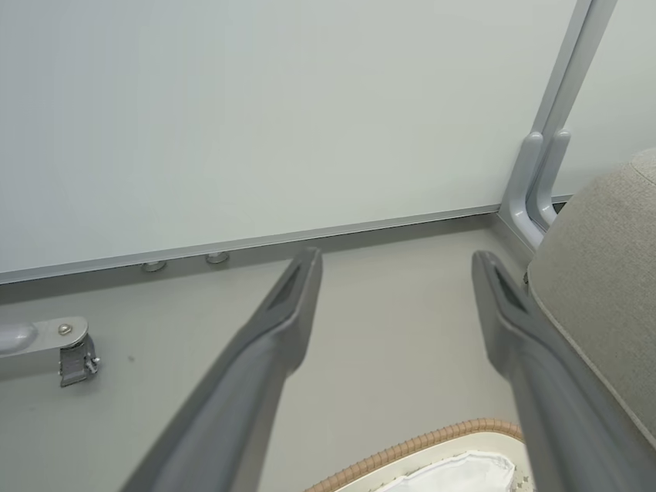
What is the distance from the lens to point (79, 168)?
49.8 cm

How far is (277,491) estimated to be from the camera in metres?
0.435

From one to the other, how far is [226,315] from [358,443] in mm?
278

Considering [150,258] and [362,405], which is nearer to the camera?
[362,405]

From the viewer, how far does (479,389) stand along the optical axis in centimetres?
51.6

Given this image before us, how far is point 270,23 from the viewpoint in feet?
1.422

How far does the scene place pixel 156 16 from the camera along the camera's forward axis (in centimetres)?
40.9

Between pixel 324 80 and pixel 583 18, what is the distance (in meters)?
0.414

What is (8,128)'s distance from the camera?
45.0 centimetres

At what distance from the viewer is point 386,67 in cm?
49.5

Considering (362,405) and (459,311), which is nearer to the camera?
(362,405)

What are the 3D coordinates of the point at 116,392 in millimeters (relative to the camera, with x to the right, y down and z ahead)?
(-272, 190, 528)

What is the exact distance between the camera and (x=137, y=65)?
0.437 meters

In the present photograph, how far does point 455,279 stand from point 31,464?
63.5 centimetres

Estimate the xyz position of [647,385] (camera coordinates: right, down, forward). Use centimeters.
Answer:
(33.1, 14.7, 34.3)

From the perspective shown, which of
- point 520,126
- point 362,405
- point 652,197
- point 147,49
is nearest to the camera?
point 652,197

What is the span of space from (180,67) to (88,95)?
0.341 ft

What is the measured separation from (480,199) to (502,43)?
0.285 meters

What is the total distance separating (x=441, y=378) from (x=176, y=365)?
1.222ft

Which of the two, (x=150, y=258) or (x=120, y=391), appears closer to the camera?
(x=120, y=391)

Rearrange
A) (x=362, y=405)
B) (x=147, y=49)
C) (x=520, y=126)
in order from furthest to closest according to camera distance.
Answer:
(x=520, y=126) > (x=362, y=405) > (x=147, y=49)

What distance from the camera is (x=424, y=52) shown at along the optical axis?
1.615ft

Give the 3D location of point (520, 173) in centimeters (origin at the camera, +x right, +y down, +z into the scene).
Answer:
(36.3, -13.9, 66.6)
